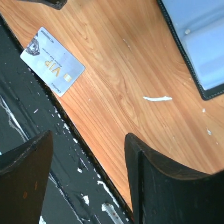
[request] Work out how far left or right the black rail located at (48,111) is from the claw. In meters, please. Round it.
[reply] Around 0.06 m left.
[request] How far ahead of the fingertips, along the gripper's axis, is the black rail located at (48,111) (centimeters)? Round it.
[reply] Around 10 cm to go.
